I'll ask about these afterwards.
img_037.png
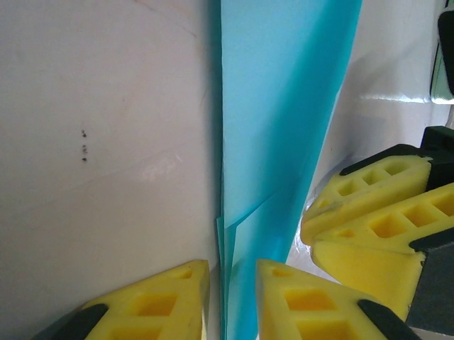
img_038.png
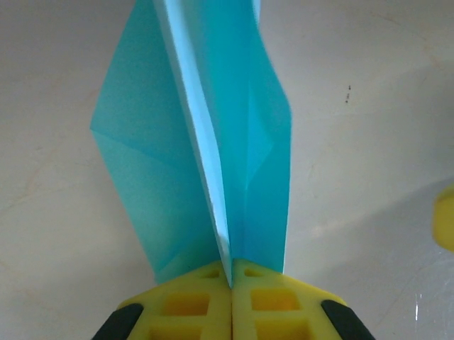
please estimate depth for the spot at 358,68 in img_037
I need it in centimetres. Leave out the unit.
15.1
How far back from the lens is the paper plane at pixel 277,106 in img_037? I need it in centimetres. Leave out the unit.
10.2
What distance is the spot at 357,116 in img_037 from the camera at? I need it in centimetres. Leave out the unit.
16.7
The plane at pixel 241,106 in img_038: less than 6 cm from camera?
no
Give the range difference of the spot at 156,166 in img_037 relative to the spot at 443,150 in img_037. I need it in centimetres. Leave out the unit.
-6.8
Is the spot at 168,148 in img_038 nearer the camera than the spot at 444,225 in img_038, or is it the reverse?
spot at 444,225 in img_038
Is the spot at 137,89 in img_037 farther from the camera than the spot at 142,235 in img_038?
no
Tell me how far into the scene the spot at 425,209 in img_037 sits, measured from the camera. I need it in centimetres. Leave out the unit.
10.5
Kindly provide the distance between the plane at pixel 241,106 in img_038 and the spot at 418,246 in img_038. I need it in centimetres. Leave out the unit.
10.3
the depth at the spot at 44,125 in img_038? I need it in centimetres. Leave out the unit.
9.4
